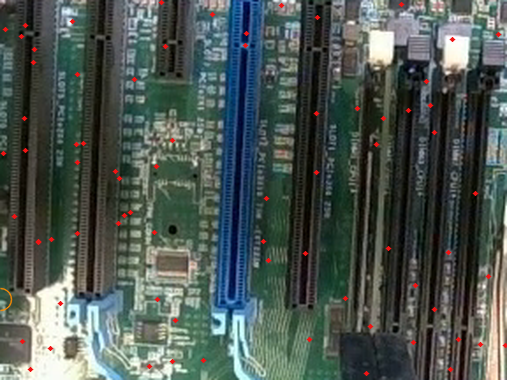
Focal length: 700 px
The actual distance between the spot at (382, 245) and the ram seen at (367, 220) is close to 0.009 m.
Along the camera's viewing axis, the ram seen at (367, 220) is 0.203 m out.
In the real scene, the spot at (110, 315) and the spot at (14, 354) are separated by 0.031 m, point to point.
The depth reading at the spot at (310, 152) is 0.201 m.
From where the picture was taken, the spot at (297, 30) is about 0.201 m away.
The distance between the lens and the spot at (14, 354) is 0.215 m.
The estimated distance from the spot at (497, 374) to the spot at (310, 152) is 0.087 m.
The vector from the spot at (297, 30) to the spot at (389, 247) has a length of 0.069 m.
